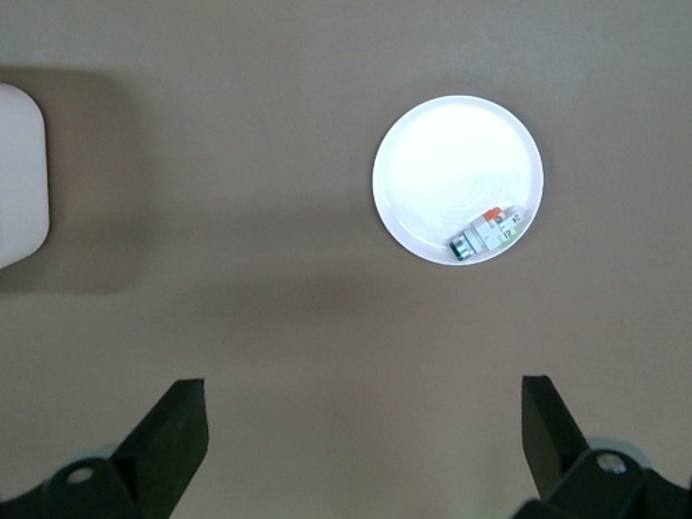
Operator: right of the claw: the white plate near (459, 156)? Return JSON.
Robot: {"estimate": true}
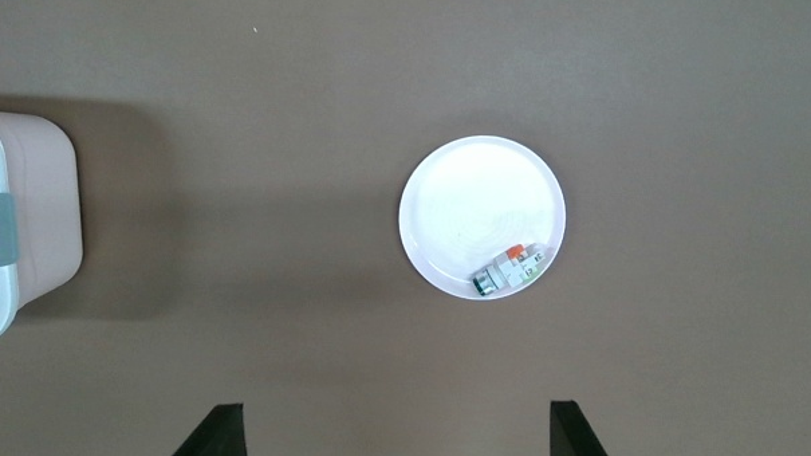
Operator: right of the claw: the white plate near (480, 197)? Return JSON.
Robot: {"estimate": true}
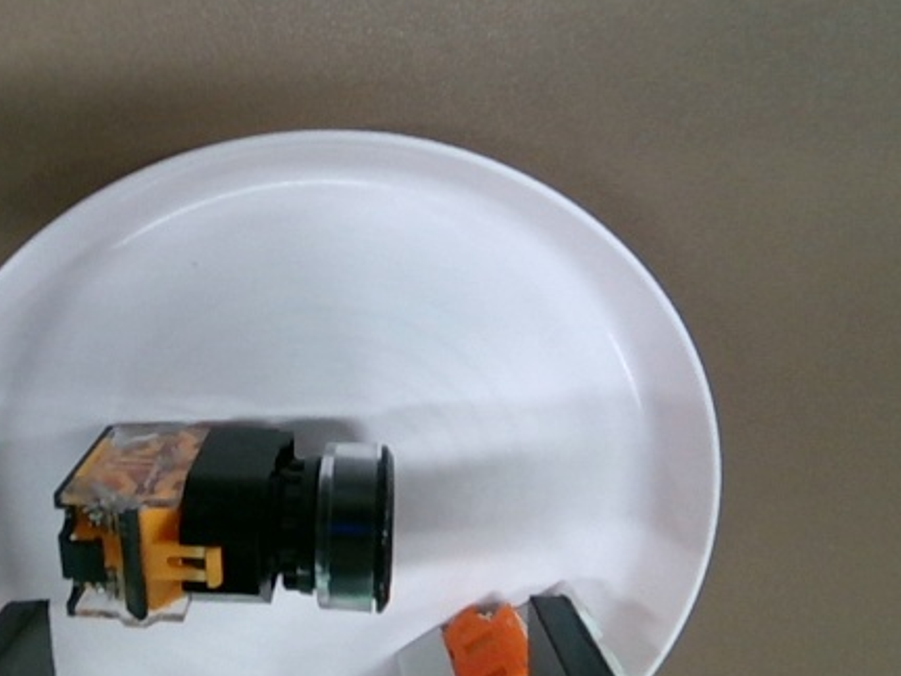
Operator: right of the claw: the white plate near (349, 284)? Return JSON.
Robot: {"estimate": true}
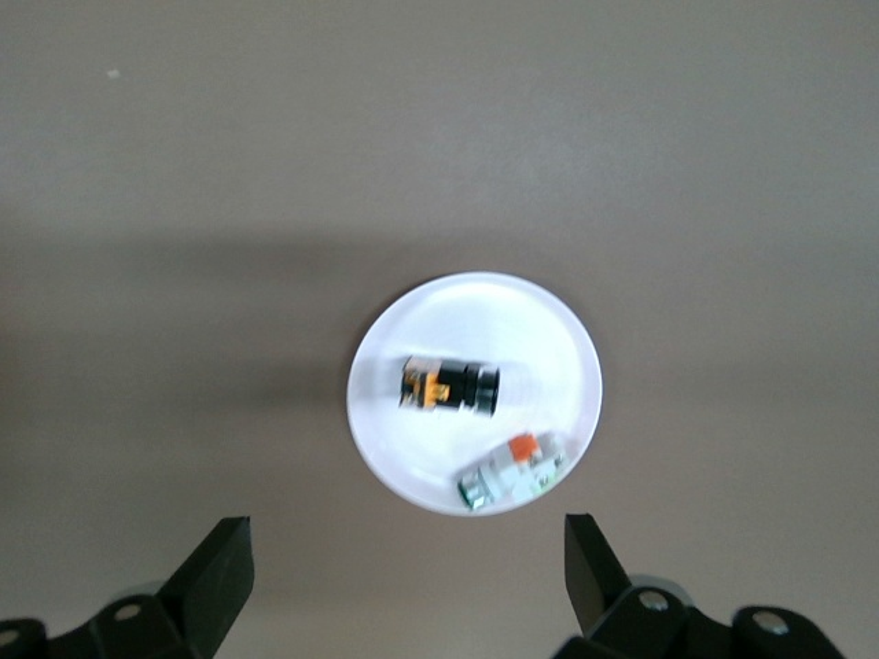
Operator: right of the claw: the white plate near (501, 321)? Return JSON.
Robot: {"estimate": true}
